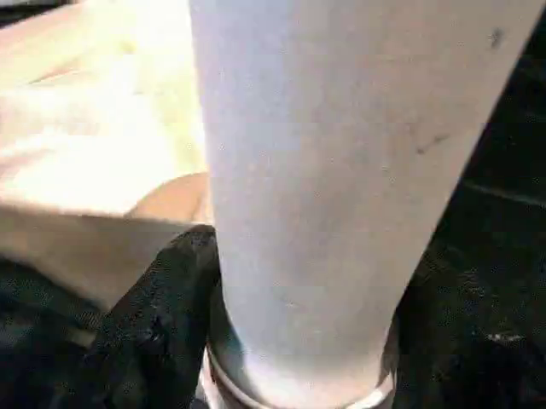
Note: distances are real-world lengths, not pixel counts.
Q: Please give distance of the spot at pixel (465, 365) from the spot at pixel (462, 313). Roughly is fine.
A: The distance of the spot at pixel (465, 365) from the spot at pixel (462, 313) is about 1cm.
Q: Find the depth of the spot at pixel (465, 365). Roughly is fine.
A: The estimated depth of the spot at pixel (465, 365) from the camera is 6cm.
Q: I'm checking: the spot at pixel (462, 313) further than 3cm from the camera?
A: yes
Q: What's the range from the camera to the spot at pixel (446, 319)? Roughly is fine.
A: The camera sees the spot at pixel (446, 319) at a depth of 7cm.
